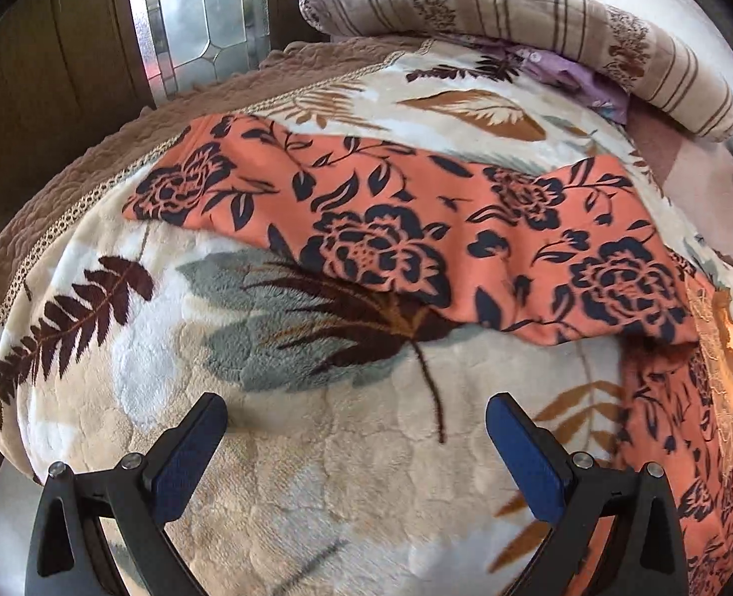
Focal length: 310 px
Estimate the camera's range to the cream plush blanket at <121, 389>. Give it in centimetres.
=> 10.2 cm.
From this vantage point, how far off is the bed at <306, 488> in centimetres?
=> 9.6 cm.
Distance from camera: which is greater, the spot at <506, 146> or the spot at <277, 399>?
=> The spot at <506, 146>.
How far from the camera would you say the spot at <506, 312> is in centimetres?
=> 13.3 cm.
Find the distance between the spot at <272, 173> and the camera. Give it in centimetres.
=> 16.6 cm.
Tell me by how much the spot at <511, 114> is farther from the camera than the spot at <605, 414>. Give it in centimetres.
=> 15.0 cm.
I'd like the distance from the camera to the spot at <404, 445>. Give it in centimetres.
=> 10.8 cm.
